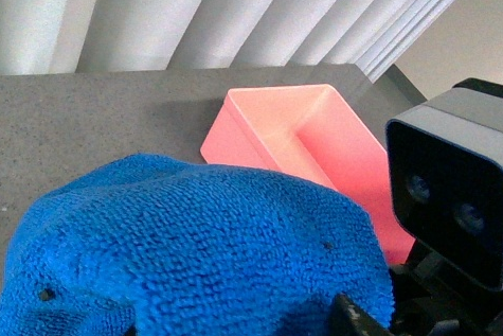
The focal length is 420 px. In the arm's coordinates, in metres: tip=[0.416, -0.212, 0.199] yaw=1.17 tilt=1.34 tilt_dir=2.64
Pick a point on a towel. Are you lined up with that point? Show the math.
Towel: at (189, 248)
Where the gripper would land if lowered straight down: (246, 310)
Gap right in the image ≈ -0.022 m
Gap up in the image ≈ 0.000 m
Image right, in the arm's axes = (cos(yaw), sin(yaw)) = (cos(1.17), sin(1.17)) = (0.390, 0.921)
Image up, in the arm's axes = (-sin(yaw), cos(yaw)) = (-0.921, 0.390)
Move = gap right · image right + gap up · image up = -0.022 · (0.390, 0.921) + 0.000 · (-0.921, 0.390) = (-0.009, -0.020) m
Goal = tip + move = (0.416, -0.212) + (-0.009, -0.020) = (0.407, -0.232) m
Length of the move = √((-0.009)² + (-0.020)²) = 0.022 m
Lined up (within 0.02 m)? 0.022 ≥ 0.02, so no
